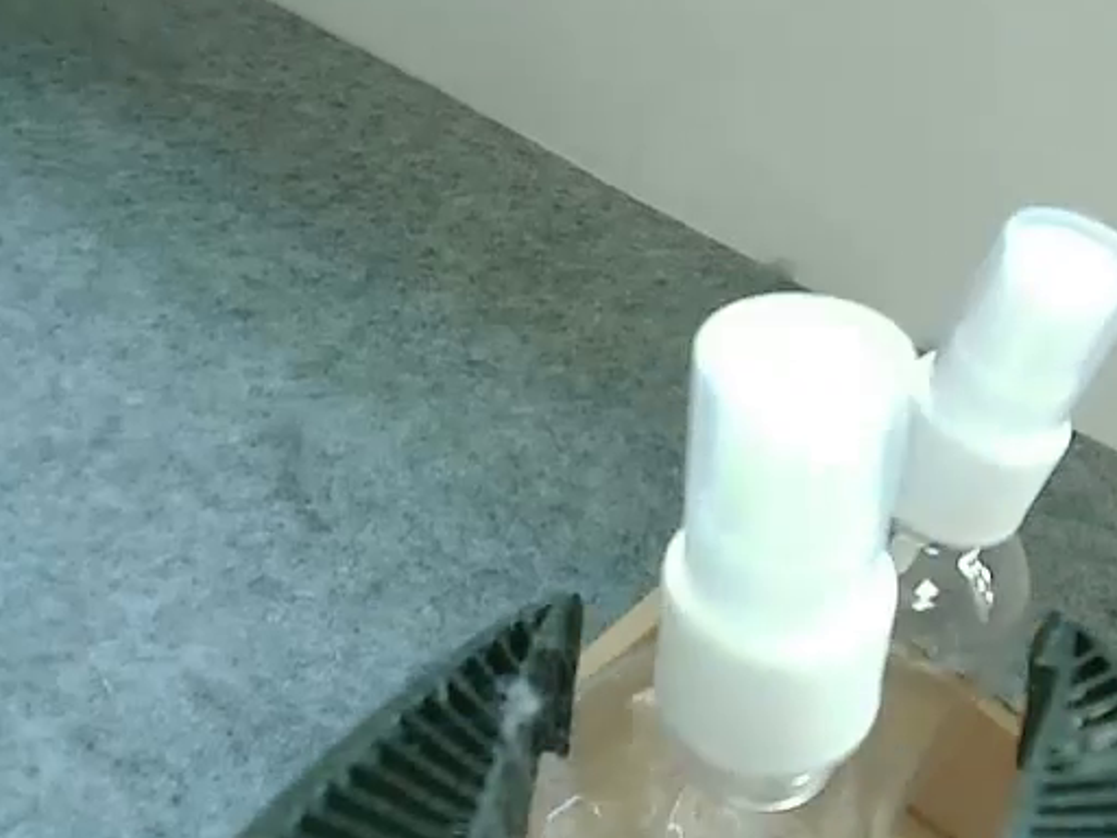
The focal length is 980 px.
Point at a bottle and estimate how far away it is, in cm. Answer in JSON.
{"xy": [1059, 286], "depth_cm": 11.3}
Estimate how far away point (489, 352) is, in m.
0.303
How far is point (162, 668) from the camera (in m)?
0.208
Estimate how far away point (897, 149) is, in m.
0.321
